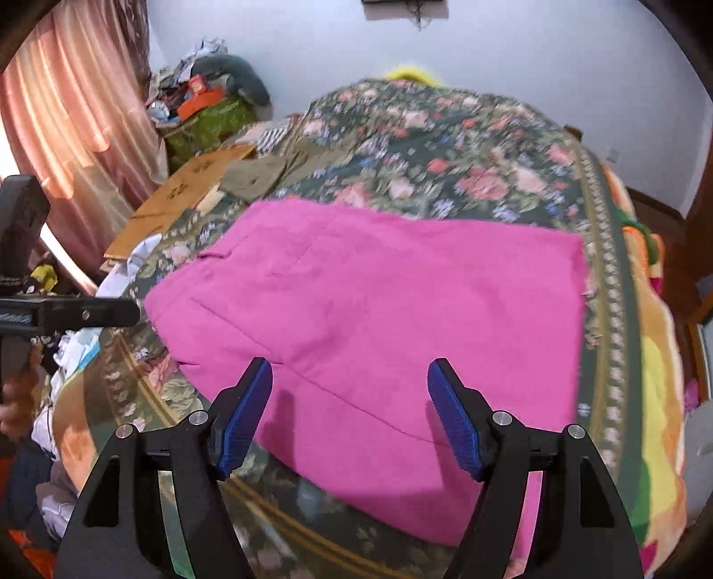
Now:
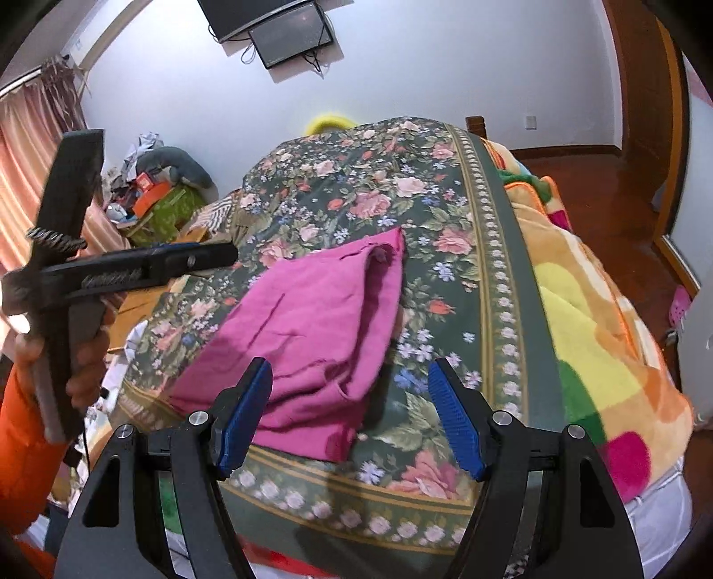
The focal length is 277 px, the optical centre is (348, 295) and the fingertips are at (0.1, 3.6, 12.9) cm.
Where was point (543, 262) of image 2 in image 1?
[646, 336]
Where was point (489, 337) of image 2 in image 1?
[599, 414]
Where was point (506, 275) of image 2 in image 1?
[621, 339]
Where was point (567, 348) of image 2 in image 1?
[649, 446]
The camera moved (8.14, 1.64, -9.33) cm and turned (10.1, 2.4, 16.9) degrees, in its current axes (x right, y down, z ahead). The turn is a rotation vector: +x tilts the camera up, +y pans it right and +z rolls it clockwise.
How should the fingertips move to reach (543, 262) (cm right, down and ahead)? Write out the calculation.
In image 1: (646, 336)
Lens distortion: too large to triangulate
Depth by eye ≈ 25.5 cm
Right of the camera ≈ 22.2 cm
Down from the camera ≈ -3.7 cm
From the fingertips = (right, down, depth) - fingertips = (22.2, -3.7, 25.5) - (0.1, 3.6, 12.9) = (22.1, -7.3, 12.6) cm
If I closed now, would that point be between the fingertips? no
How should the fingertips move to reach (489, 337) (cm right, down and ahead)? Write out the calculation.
In image 1: (599, 414)
Lens distortion: too large to triangulate
Depth by eye ≈ 21.5 cm
Right of the camera ≈ 12.2 cm
Down from the camera ≈ 3.6 cm
From the fingertips = (right, down, depth) - fingertips = (12.2, 3.6, 21.5) - (0.1, 3.6, 12.9) = (12.1, 0.0, 8.6) cm
If I closed now, would that point be between the fingertips? no
